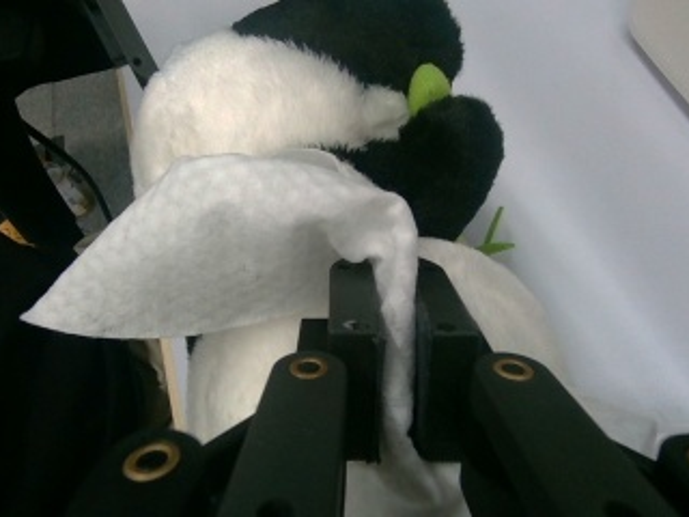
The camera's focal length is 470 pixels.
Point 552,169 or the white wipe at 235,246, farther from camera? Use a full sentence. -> Comparing how far point 552,169 and the white wipe at 235,246 are from the camera, the farther is point 552,169.
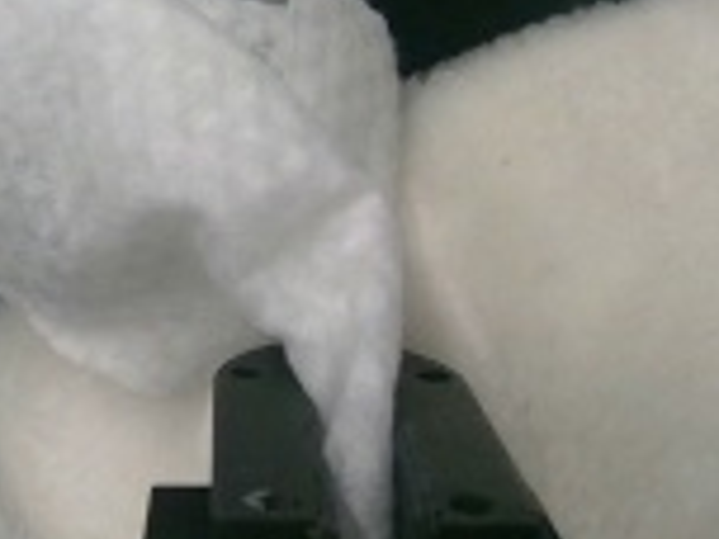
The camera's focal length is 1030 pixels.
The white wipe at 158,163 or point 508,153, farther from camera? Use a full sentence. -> Comparing how far the white wipe at 158,163 and point 508,153 are from the camera, the farther is point 508,153.
